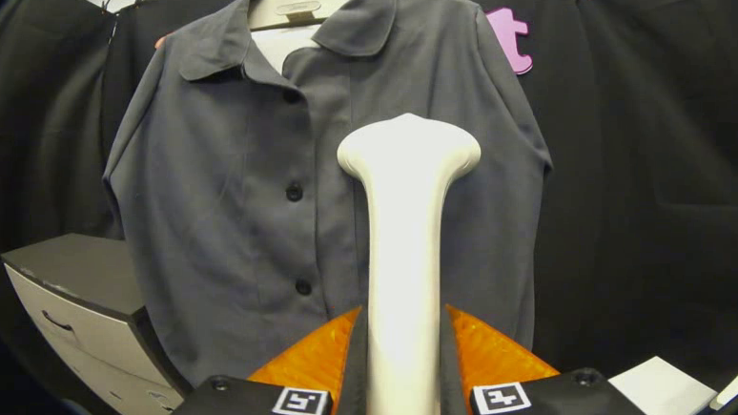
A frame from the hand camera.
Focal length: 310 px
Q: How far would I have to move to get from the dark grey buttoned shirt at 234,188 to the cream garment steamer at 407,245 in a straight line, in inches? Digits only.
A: 7.8
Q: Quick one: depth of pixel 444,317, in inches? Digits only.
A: 5.0
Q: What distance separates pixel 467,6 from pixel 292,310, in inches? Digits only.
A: 15.8
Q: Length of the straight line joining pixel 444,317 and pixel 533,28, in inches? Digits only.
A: 44.7
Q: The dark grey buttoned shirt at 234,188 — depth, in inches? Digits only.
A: 10.6
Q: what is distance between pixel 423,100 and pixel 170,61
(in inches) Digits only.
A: 11.9
